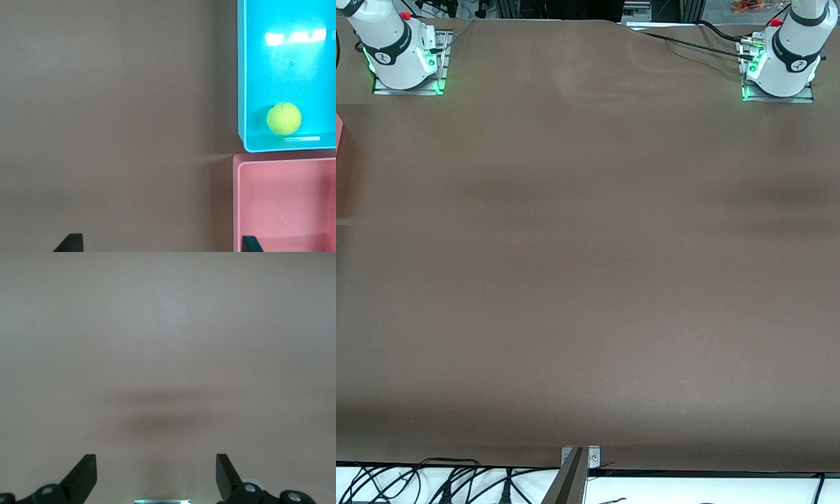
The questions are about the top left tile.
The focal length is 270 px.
**Question:** Pixel (251, 35) is further than pixel (247, 242) by how much? A rough figure will do.
**Answer:** about 42 cm

**Question:** Work out how far the blue bin at pixel (306, 37) is from the camera's viewpoint. A rough figure will do.
**Answer:** about 54 cm

**Question:** Roughly how far is the blue bin at pixel (306, 37) from pixel (327, 30) in the actual scene? A rough figure will do.
**Answer:** about 4 cm

**Question:** Work out how far pixel (177, 65) is from the camera's viewpoint. A rough figure will do.
**Answer:** about 56 cm

**Question:** Next, the distance between pixel (21, 132) and pixel (251, 35). A rough figure will do.
**Answer:** about 52 cm

